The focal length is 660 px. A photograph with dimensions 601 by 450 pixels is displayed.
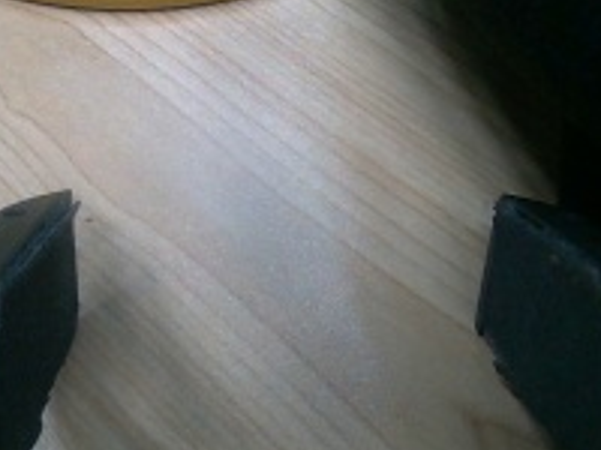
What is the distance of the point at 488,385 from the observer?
112 mm

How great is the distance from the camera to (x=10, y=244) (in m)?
0.074

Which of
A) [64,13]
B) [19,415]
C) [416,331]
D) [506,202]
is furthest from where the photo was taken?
[64,13]

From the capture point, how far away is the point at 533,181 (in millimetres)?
132

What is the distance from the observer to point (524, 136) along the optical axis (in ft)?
0.449

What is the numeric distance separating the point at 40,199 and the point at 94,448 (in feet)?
0.131

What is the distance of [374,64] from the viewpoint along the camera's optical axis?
14.1cm

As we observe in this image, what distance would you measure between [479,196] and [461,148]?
0.036 feet

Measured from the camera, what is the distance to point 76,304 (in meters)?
0.104

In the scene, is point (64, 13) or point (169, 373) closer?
point (169, 373)

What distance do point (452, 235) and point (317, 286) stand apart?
0.090ft

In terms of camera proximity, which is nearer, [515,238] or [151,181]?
[515,238]

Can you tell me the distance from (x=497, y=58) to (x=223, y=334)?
85mm

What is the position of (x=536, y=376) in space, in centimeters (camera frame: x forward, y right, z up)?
(8.5, 2.9, -1.9)

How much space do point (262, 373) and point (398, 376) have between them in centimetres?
2.2

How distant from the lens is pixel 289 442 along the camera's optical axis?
0.338 ft

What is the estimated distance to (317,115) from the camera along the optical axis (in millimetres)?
133

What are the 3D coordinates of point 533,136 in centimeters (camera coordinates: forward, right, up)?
(13.7, 4.6, 1.8)

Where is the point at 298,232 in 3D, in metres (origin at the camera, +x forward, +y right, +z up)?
(0.121, -0.001, -0.001)

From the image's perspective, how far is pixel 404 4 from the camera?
151 millimetres

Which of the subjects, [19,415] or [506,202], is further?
[506,202]

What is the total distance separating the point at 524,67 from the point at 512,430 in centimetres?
5.9

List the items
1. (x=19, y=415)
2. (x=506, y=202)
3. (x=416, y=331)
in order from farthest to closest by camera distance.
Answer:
(x=416, y=331) > (x=506, y=202) > (x=19, y=415)
